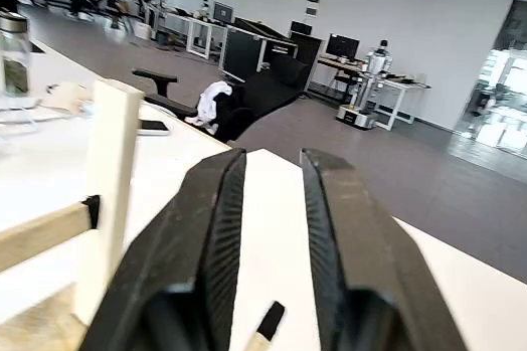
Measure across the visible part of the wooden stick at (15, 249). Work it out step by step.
True size ≈ 2.0 cm
Opposite edges: (7, 230), (20, 261)
Size in pixels = √((20 - 7)² + (261 - 230)²) = 34 px
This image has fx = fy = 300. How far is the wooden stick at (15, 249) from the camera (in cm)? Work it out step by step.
Depth = focal length × true size / size in pixels = 300 × 2.0 / 34 = 17.6 cm
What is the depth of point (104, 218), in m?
0.22
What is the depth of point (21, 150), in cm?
48.0
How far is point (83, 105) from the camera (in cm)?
67.4
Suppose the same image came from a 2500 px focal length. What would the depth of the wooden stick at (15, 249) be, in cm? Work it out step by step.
Depth = focal length × true size / size in pixels = 2500 × 2.0 / 34 = 147.1 cm
